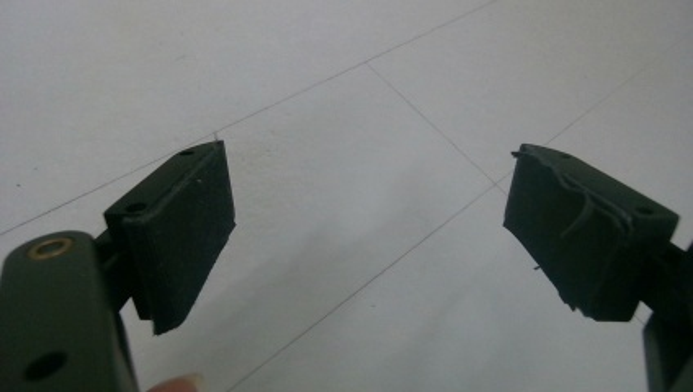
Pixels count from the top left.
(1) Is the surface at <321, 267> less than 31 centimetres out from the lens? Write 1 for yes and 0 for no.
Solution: 1
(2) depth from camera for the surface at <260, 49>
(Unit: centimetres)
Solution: 18.5 centimetres
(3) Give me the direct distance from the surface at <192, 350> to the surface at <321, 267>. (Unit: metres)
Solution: 0.050 metres
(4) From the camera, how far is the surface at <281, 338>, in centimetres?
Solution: 11.7 centimetres
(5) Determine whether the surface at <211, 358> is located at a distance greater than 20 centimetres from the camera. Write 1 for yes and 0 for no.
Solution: 0
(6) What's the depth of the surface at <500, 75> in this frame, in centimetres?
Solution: 19.3 centimetres
